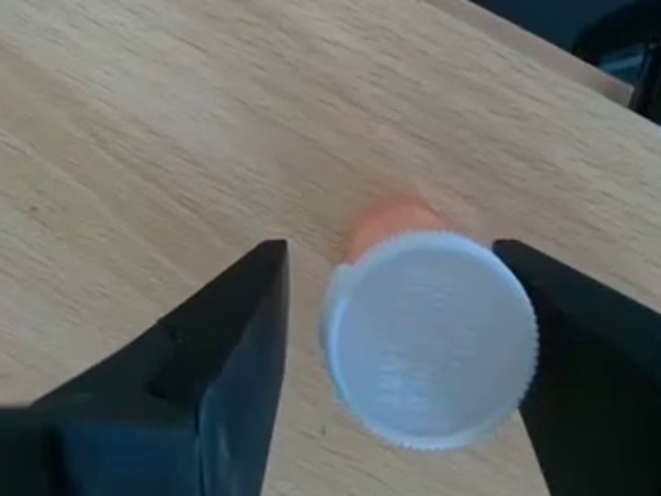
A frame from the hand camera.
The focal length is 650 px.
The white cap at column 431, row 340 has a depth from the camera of 7.9 cm.
